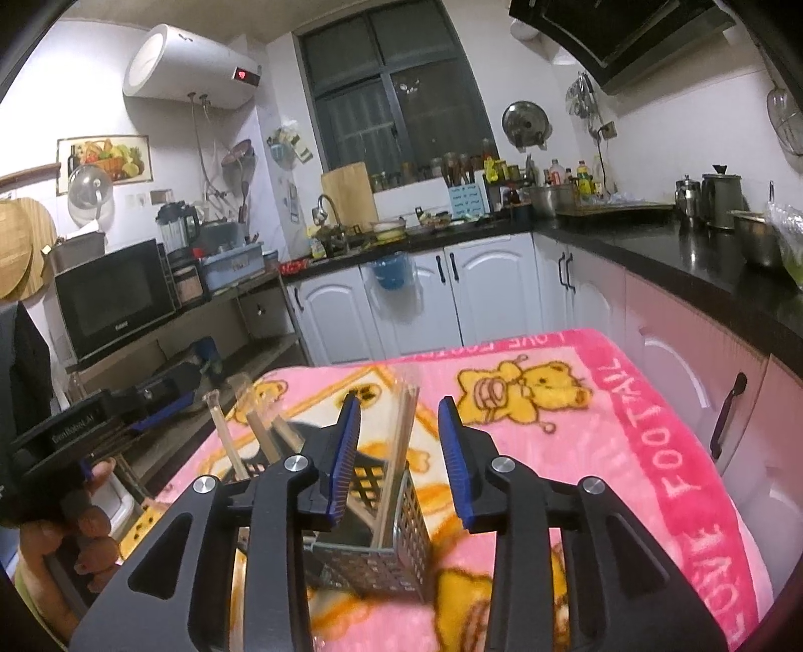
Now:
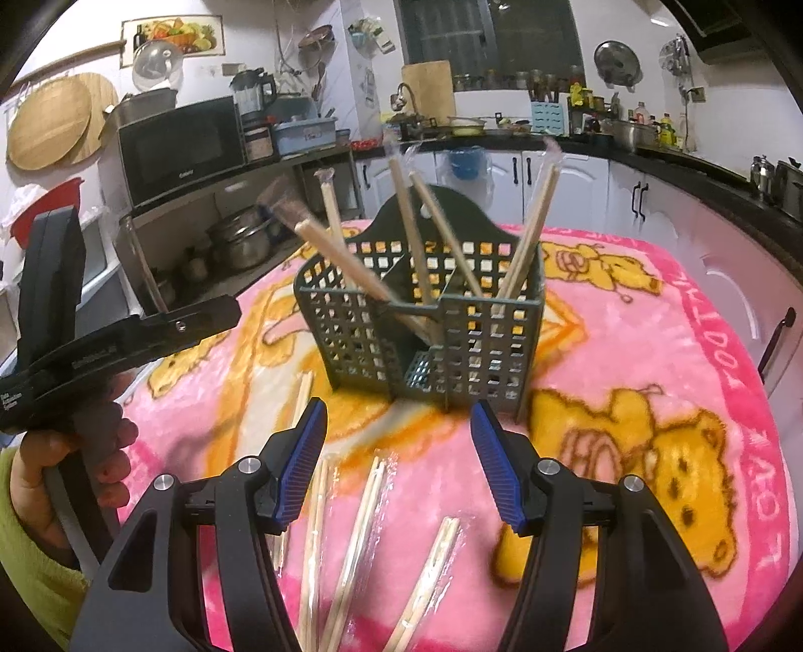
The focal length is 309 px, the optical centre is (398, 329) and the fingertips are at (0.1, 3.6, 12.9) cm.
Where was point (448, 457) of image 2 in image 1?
[365, 636]
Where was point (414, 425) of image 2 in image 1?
[335, 609]
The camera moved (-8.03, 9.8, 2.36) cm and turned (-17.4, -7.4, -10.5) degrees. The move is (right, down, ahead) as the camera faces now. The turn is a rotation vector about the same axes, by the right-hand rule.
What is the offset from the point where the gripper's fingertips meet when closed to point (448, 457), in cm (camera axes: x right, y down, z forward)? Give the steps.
Match in image 1: (365, 636)
Lens distortion: too large to triangulate
Estimated depth ~ 20.7 cm
Right of the camera ~ 3.6 cm
Down from the camera ~ 9.2 cm
From the fingertips = (right, down, depth) - fingertips = (3.6, 9.2, 20.7) - (0.1, 3.6, 12.9) = (3.5, 5.6, 7.8) cm
Would closing now pinch that exact spot? no
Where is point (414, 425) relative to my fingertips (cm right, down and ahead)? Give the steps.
Match in image 1: (335, 609)
Lens distortion: too large to triangulate
Estimated depth ~ 23.7 cm
Right of the camera ~ 1.2 cm
Down from the camera ~ 7.6 cm
From the fingertips = (right, down, depth) - fingertips = (1.2, 7.6, 23.7) - (0.1, 3.6, 12.9) = (1.1, 4.0, 10.8) cm
Would closing now pinch that exact spot? no
